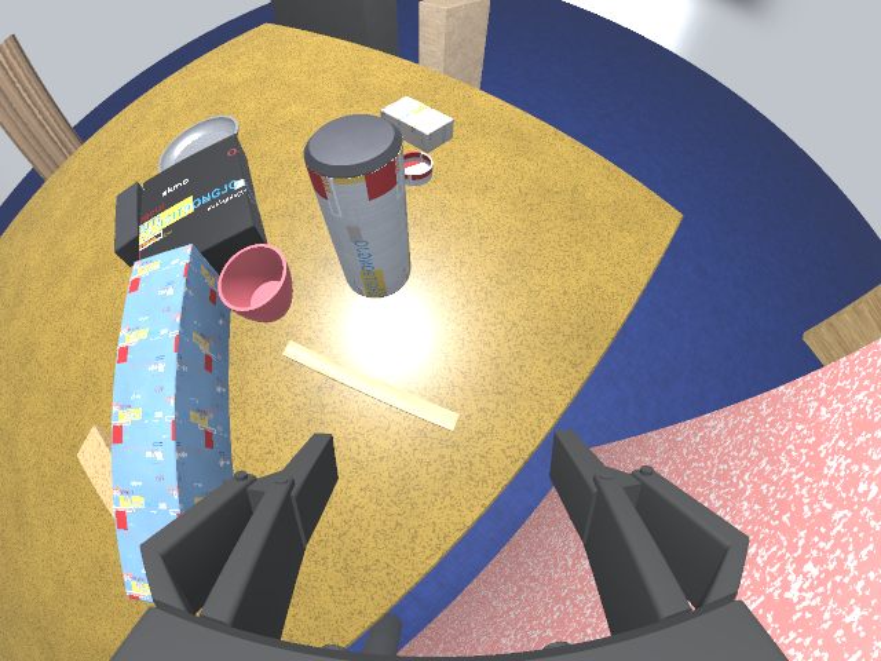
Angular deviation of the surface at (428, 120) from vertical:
90°
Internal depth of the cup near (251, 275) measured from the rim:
0.038 m
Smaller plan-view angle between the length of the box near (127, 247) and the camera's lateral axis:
58°
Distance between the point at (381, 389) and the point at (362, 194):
0.133 m
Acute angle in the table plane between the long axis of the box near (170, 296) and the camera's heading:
15°
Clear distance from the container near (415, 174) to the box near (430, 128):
0.016 m
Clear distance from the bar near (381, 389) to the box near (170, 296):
0.049 m
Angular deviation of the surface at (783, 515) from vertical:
0°
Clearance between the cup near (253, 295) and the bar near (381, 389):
0.020 m
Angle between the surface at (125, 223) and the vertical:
90°
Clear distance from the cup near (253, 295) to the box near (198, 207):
0.022 m
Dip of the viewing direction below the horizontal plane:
67°
